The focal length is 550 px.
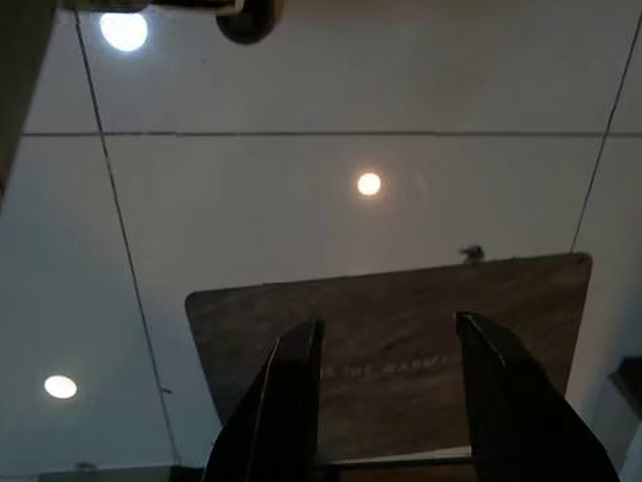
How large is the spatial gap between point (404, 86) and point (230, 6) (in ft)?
0.784

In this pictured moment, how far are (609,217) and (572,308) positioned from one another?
15.4 cm

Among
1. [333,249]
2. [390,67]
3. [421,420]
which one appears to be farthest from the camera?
[421,420]

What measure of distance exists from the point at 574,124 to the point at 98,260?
61.8cm

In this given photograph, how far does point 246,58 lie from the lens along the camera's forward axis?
584 mm

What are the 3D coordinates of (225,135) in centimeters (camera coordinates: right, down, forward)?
(-10.9, -12.1, 63.0)

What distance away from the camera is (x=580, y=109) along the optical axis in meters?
0.618

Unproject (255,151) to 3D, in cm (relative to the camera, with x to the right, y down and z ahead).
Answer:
(-7.6, -10.5, 63.9)

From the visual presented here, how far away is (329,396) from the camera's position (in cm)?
85.1

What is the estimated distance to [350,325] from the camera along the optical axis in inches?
30.63

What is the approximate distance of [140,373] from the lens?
0.825 m

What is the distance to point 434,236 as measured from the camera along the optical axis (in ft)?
2.310

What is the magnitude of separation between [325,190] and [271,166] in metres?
0.072

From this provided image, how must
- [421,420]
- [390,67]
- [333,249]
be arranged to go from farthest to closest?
[421,420] → [333,249] → [390,67]

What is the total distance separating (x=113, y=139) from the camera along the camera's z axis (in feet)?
2.078

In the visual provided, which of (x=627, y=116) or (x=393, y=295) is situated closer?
(x=627, y=116)

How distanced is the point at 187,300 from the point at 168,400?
0.201 m

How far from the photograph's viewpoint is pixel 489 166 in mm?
653

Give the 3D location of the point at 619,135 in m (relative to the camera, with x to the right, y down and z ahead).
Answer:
(0.361, -0.128, 0.637)

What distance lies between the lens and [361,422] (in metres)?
0.881

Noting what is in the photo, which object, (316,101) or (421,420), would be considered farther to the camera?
(421,420)

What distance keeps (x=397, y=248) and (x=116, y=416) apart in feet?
1.735

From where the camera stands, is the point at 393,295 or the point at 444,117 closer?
the point at 444,117
